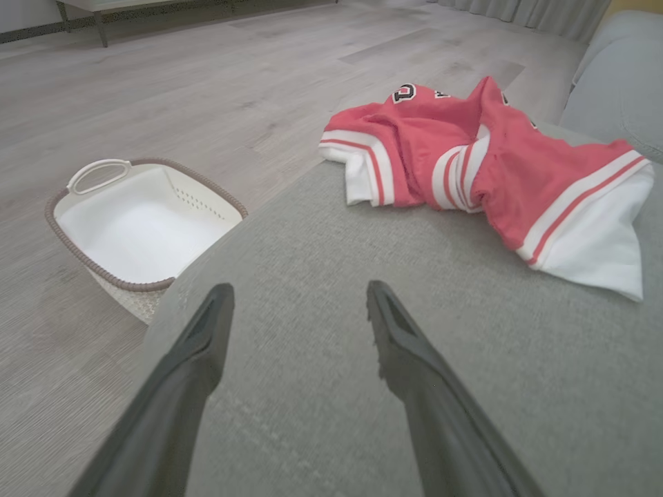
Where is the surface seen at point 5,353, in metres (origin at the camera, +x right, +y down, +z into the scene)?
(-0.514, 0.165, 0.464)

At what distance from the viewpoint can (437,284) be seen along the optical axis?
20.3 centimetres

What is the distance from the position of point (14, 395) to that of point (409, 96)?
0.64 meters

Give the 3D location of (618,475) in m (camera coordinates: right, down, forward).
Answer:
(0.122, 0.097, 0.143)

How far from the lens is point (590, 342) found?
0.18 metres

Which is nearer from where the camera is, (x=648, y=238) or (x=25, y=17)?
(x=648, y=238)

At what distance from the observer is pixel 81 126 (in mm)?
946

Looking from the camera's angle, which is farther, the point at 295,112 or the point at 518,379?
the point at 295,112

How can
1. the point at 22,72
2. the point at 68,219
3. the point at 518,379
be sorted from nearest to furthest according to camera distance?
the point at 518,379, the point at 68,219, the point at 22,72

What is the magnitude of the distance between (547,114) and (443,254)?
5.503 ft

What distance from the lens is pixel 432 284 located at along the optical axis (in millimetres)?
203

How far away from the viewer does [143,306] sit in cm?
44.0

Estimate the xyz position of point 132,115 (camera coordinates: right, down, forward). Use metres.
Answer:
(-0.633, -0.428, 1.032)

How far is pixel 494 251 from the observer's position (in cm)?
22.4

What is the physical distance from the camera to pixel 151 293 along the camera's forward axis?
1.388ft

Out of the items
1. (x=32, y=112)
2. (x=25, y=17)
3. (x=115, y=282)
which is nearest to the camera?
(x=115, y=282)

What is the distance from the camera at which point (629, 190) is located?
0.25 m

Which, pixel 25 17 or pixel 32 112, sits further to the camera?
pixel 25 17

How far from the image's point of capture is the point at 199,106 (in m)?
1.13

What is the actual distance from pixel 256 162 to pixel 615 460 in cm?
92.6

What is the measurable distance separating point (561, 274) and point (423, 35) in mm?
2509

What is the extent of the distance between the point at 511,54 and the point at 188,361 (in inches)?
107.73
